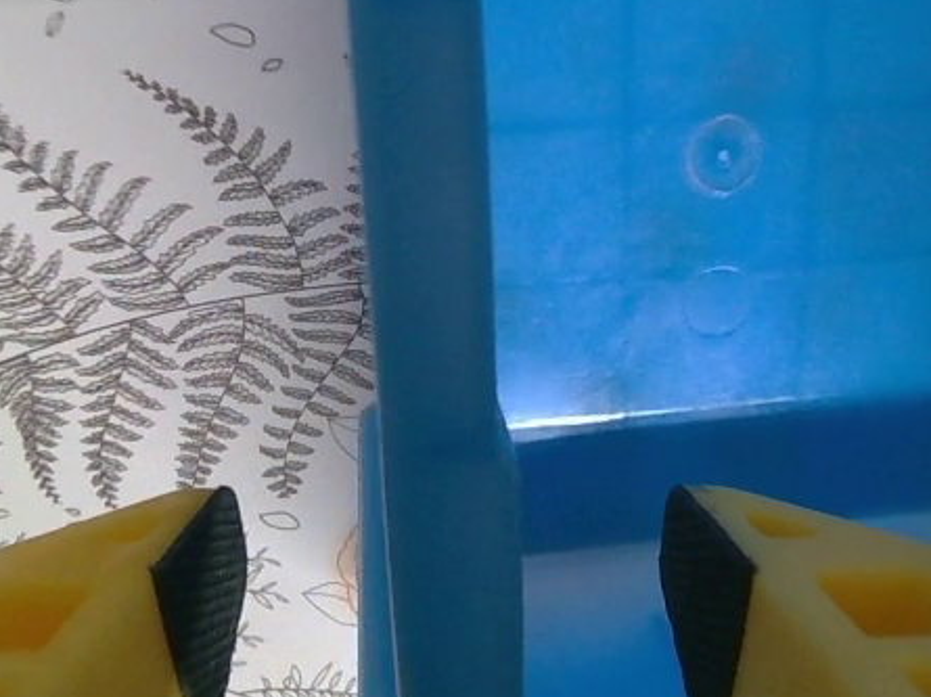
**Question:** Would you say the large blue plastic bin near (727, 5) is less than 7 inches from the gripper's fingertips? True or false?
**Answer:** true

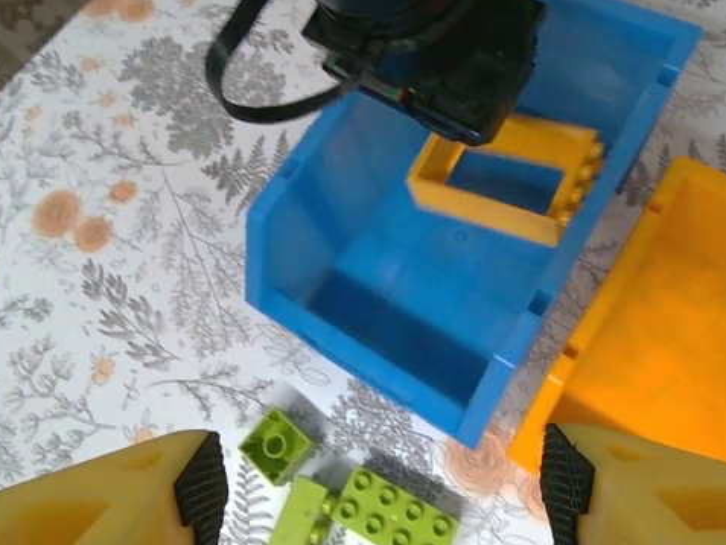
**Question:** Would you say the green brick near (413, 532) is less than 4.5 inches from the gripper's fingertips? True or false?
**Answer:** false

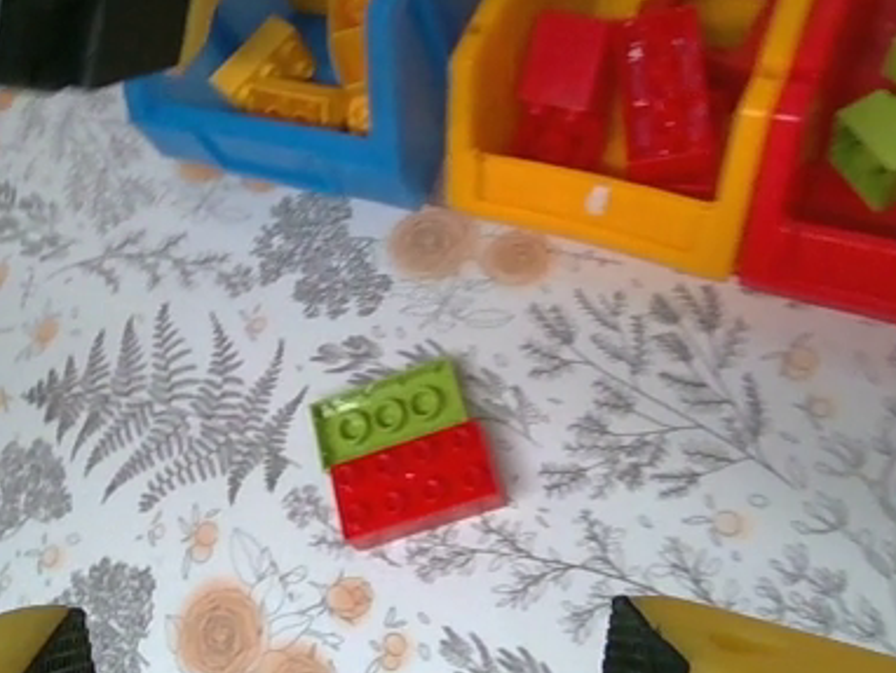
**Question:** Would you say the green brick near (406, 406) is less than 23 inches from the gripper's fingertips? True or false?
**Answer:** true

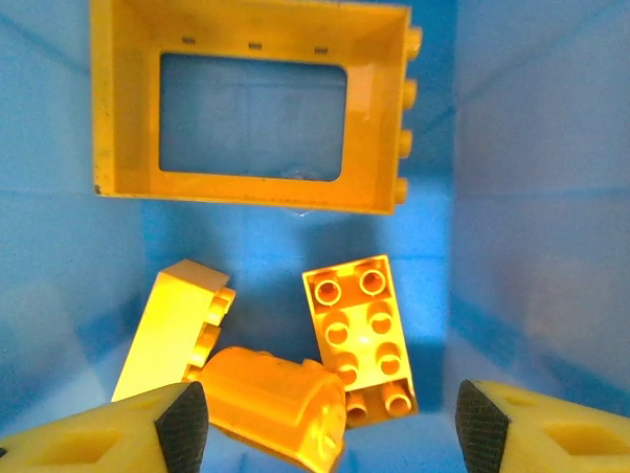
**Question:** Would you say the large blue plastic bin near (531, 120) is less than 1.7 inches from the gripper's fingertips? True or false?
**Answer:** false

